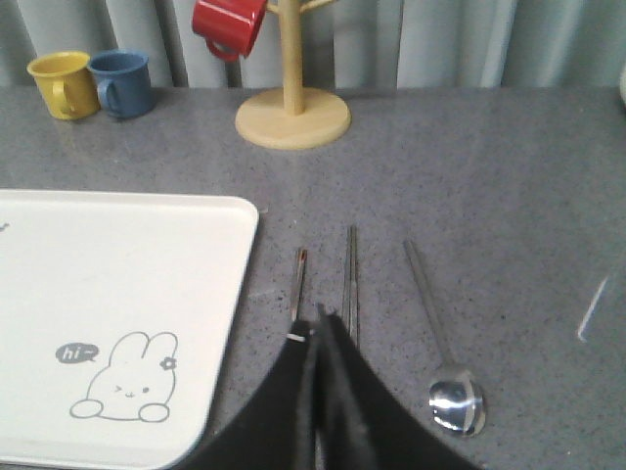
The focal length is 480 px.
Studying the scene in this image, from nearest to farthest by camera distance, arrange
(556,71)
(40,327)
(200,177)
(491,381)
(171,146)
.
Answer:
(491,381) < (40,327) < (200,177) < (171,146) < (556,71)

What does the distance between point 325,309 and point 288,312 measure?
0.098 ft

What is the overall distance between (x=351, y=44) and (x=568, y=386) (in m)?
0.495

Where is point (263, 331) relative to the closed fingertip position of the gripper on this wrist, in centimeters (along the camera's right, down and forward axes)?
(-3.9, 5.2, 25.7)

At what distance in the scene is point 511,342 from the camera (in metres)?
0.361

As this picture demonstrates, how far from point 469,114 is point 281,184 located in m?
0.274

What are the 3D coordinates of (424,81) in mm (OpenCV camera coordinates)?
(161, -198, 677)

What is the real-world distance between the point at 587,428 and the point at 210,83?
1.997 feet

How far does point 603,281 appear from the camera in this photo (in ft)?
1.321

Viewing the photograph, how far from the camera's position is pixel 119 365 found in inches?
13.85

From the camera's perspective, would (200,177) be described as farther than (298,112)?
No

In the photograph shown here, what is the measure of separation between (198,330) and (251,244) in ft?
0.306

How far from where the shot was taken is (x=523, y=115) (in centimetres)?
61.3

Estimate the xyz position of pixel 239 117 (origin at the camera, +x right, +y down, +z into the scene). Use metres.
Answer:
(-0.089, -0.133, 0.607)

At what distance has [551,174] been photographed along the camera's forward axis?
515mm

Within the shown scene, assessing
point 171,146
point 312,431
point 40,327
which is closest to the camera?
point 312,431

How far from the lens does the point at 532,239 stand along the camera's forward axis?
442mm

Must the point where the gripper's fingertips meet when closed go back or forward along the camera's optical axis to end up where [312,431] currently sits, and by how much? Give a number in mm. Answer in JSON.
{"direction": "back", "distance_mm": 43}

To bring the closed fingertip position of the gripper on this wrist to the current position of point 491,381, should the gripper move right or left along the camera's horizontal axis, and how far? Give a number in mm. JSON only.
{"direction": "right", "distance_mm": 124}

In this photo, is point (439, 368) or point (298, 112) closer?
point (439, 368)

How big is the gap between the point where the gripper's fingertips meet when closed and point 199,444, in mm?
235

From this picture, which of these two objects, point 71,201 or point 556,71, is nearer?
point 71,201

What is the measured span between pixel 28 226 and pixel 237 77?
0.364 m

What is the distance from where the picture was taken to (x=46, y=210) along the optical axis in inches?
19.07

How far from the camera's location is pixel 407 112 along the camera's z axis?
0.627 metres

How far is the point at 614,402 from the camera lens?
0.324 m

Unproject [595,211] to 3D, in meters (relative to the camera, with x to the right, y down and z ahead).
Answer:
(0.276, -0.012, 0.470)
